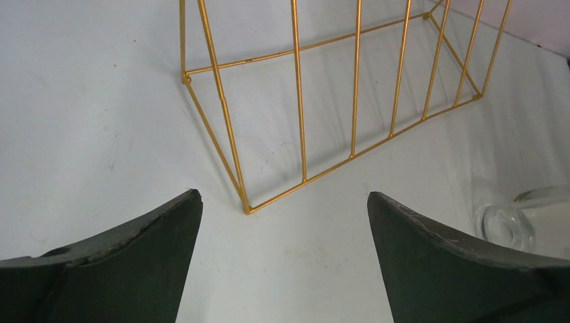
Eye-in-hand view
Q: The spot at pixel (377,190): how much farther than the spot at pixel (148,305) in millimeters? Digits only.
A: 334
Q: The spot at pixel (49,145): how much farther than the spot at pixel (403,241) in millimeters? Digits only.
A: 202
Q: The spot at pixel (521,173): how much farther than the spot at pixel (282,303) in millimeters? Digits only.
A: 205
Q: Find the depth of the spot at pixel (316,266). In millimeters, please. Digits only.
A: 364
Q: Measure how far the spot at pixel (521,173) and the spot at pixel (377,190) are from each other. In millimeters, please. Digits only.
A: 335
